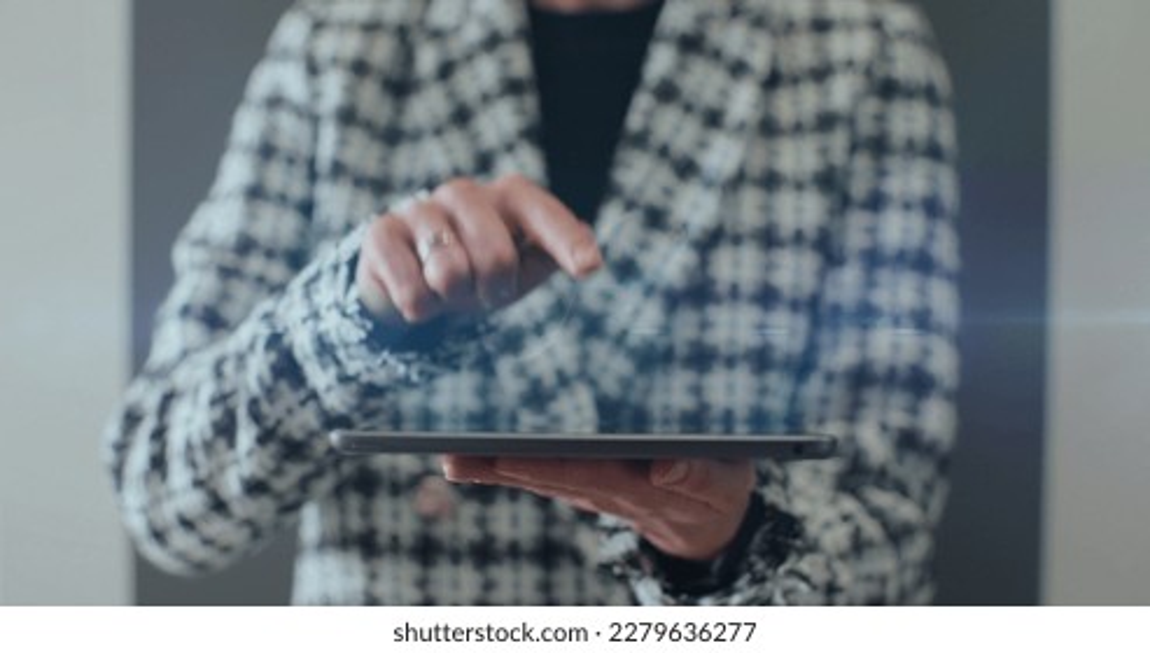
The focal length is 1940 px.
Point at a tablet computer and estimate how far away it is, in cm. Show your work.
Location: (584, 446)
Edge pixels: (332, 441), (831, 446)
Size in pixels = sqrt((831 - 332)^2 + (446 - 441)^2) = 499 px
Actual size: about 24.5 cm
Distance = focal length * actual size / size in pixels = 1940 * 24.5 / 499 = 95.3 cm
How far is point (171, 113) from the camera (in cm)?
97.9
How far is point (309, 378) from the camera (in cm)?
96.1
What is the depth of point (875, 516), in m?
0.978
